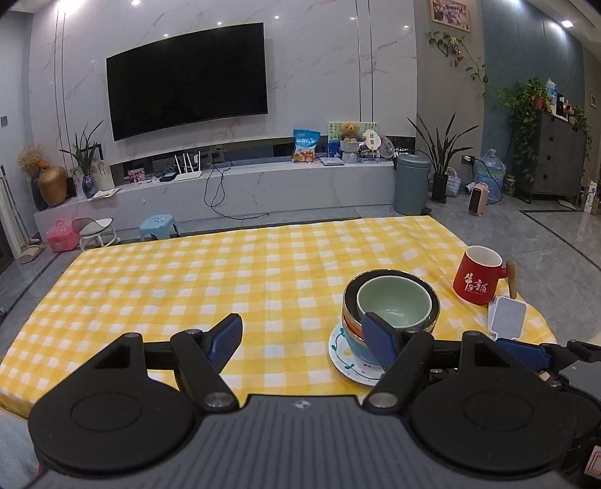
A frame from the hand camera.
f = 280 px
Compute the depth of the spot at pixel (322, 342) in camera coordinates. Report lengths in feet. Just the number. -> 1.3
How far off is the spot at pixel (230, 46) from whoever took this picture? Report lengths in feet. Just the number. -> 4.7
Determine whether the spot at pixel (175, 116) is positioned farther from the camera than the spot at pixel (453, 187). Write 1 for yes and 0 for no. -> 0
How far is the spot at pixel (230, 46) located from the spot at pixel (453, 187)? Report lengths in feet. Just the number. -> 6.6
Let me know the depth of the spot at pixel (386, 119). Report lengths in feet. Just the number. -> 6.2
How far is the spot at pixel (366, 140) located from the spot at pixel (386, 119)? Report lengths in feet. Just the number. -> 0.9
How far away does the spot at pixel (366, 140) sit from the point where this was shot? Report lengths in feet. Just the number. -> 6.2
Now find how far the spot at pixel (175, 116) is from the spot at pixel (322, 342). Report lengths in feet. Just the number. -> 6.1
